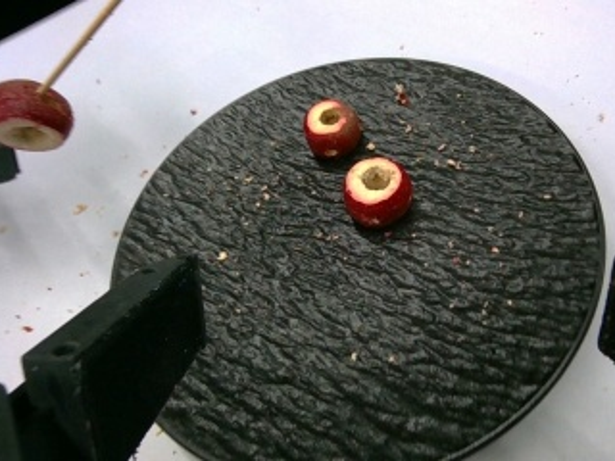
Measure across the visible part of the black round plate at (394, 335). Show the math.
Real span: about 20.4 cm
Edge pixels: (116, 258), (602, 258)
Span in the image = 602 - 116 = 486 px
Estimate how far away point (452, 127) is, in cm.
20.7
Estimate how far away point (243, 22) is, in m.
0.330
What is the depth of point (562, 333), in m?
0.140
